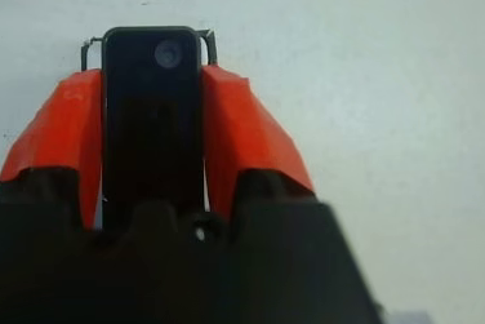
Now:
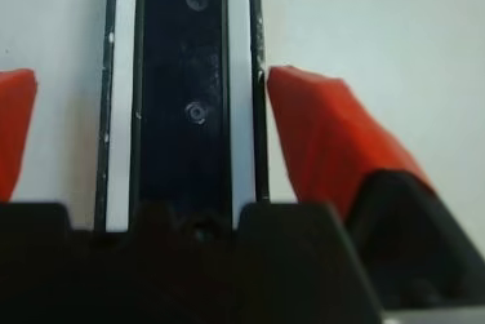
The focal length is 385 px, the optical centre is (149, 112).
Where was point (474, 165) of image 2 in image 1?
[457, 201]
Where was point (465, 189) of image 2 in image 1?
[451, 225]
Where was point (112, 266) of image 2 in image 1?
on the gripper
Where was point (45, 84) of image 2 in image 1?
hidden
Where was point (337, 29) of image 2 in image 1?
[303, 83]
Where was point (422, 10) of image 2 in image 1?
[383, 57]
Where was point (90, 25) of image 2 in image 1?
hidden
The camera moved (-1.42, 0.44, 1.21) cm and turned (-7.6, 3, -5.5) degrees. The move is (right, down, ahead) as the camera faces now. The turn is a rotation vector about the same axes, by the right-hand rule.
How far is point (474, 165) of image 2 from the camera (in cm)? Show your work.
Match in image 1: (457, 201)
Lens distortion: small
Corrected for the turn = (457, 201) rotated by (7.6, -3, 5.5) degrees = (411, 172)
Parallax in x = 411 - 474 = -63 px
Pixels from centre = 411 - 149 = 262 px
Depth = (focal length × move right - pixels from centre × move ahead) / parallax = (385 × (-1.42) - 262 × 1.21) / (-63) = (-546.7 - 317.02) / (-63) = -863.72 / (-63) = 13.7 cm
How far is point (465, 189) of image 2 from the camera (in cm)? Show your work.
Match in image 1: (451, 225)
Lens distortion: small
Corrected for the turn = (451, 225) rotated by (7.6, -3, 5.5) degrees = (402, 194)
Parallax in x = 402 - 465 = -63 px
Pixels from centre = 402 - 149 = 253 px
Depth = (focal length × move right - pixels from centre × move ahead) / parallax = (385 × (-1.42) - 253 × 1.21) / (-63) = (-546.7 - 306.13) / (-63) = -852.83 / (-63) = 13.5 cm
